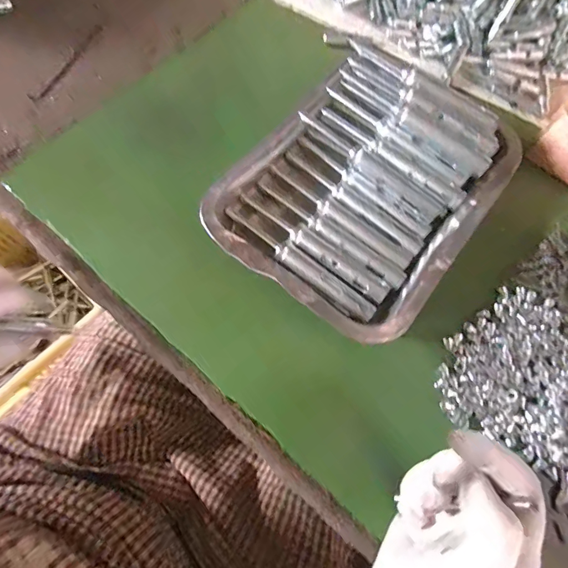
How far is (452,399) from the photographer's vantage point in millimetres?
300

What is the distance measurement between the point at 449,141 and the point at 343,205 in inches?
4.03

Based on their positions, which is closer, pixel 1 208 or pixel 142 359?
pixel 1 208

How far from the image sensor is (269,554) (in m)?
0.364

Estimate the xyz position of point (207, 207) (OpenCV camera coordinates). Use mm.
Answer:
(-60, -60, 312)

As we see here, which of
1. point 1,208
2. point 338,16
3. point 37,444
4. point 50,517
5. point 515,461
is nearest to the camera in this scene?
point 515,461

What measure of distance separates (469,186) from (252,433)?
0.882 feet

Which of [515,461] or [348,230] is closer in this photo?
[515,461]

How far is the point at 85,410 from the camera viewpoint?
0.399 meters

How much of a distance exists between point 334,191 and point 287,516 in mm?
305

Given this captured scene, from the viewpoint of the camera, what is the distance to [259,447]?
0.293 m

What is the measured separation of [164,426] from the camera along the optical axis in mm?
426

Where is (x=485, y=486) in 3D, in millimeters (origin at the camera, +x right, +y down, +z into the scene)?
(106, 106, 211)

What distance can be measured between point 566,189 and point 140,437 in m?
0.475

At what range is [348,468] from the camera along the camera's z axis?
0.353 m

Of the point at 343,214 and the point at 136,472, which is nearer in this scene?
the point at 343,214

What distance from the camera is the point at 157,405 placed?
0.424m

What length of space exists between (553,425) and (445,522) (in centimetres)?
11.9

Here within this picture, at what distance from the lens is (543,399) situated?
11.78 inches

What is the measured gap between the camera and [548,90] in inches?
16.03

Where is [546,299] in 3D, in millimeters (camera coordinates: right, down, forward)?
(215, 13, 330)

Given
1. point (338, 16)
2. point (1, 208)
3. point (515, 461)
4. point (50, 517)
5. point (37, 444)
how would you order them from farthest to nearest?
point (338, 16) → point (37, 444) → point (1, 208) → point (50, 517) → point (515, 461)

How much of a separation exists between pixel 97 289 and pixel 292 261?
15.8 centimetres
